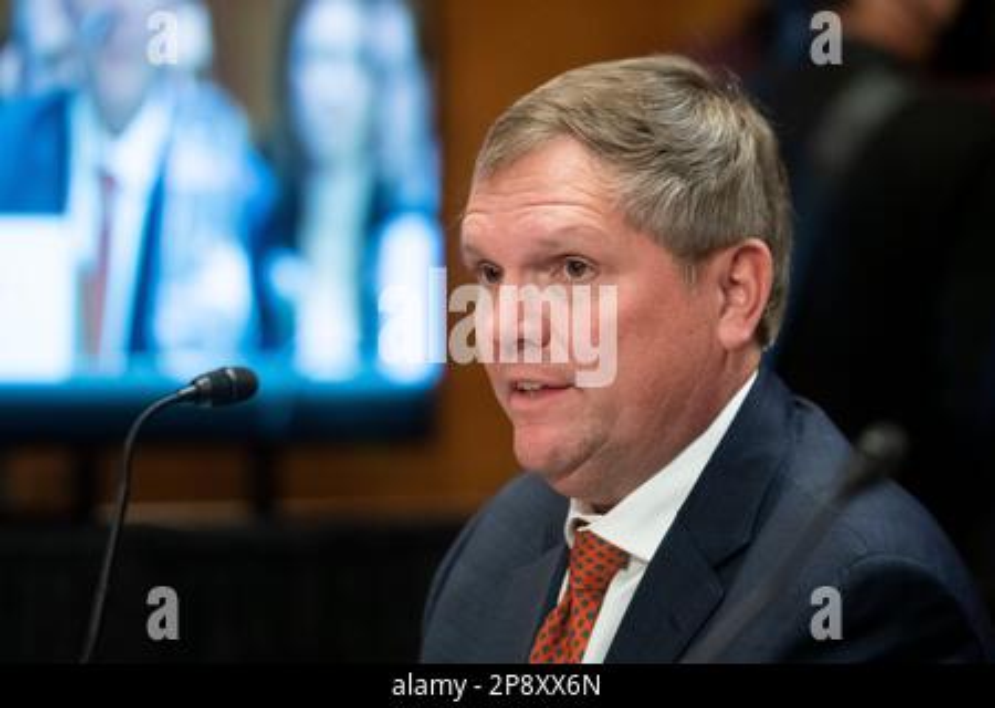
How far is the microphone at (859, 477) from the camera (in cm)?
367.2
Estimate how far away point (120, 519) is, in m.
3.844
